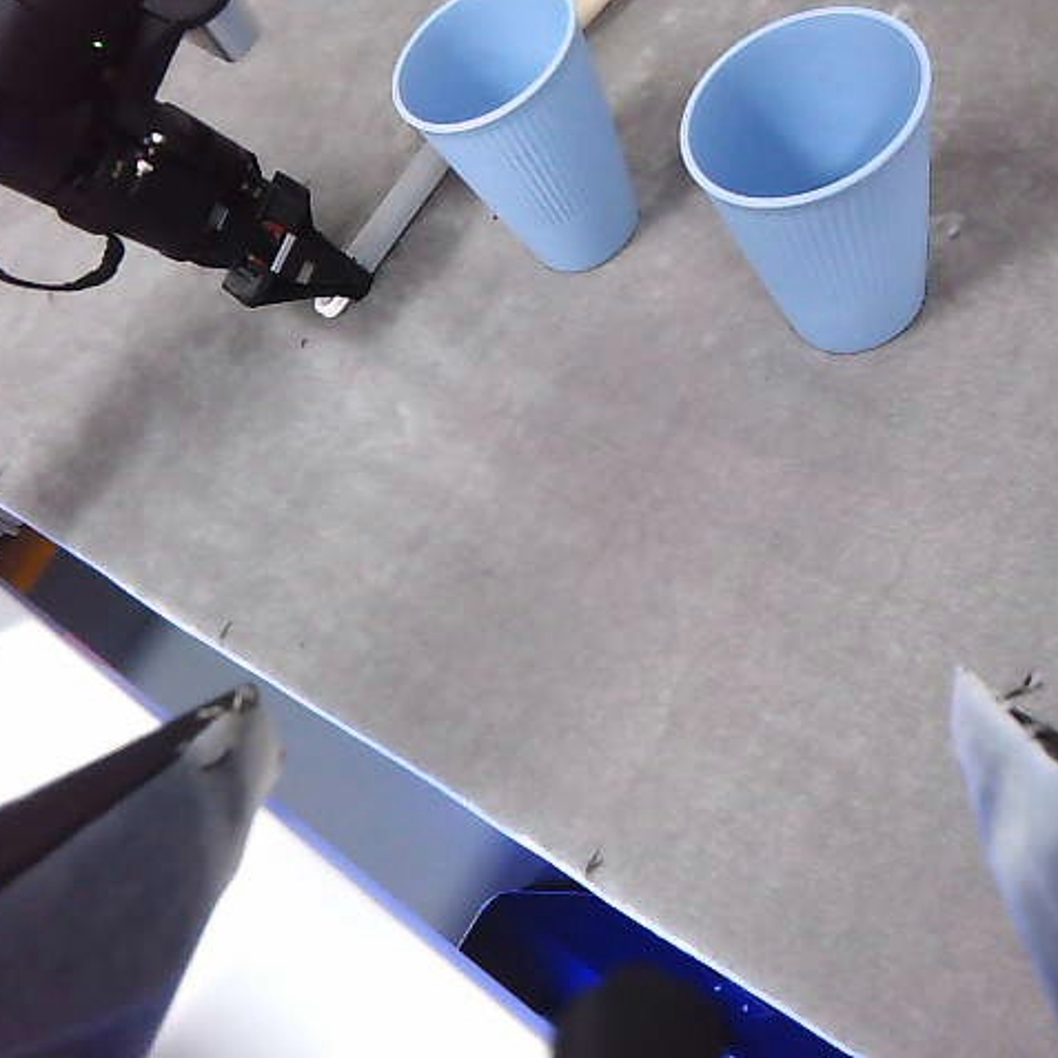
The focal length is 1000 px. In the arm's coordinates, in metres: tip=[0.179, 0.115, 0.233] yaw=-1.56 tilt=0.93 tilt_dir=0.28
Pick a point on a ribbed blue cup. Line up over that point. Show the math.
Ribbed blue cup: pixel (495, 76)
Where the gripper would land: (848, 933)
Error right in the image ≈ -0.108 m
Error up in the image ≈ 0.344 m
Image right, in the arm's axes = (cos(yaw), sin(yaw)) = (cos(-1.56), sin(-1.56)) = (0.011, -1.000)
Image up, in the arm's axes = (-sin(yaw), cos(yaw)) = (1.000, 0.011)
Move = error right · image right + error up · image up = -0.108 · (0.011, -1.000) + 0.344 · (1.000, 0.011) = (0.343, 0.112) m
New position = tip + move = (0.179, 0.115) + (0.343, 0.112) = (0.522, 0.227) m
Distance to move = √(0.343² + 0.112²) = 0.361 m
Lined up to begin with (within 0.02 m)? 0.361 ≥ 0.02, so no
